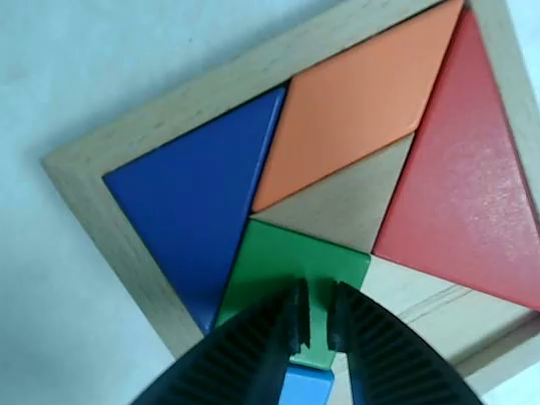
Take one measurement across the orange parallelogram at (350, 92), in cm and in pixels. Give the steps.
Real size ≈ 2.5 cm
Edge pixels: (332, 57), (379, 148)
Apparent size = √((379 - 332)² + (148 - 57)²) = 102 px
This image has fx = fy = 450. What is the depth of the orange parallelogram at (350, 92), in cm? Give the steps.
Depth = focal length × real size / apparent size = 450 × 2.5 / 102 = 11.0 cm
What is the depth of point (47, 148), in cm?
11.2
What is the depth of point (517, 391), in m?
0.160
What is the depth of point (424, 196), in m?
0.126
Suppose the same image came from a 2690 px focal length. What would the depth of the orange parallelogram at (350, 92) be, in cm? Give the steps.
Depth = focal length × real size / apparent size = 2690 × 2.5 / 102 = 65.9 cm
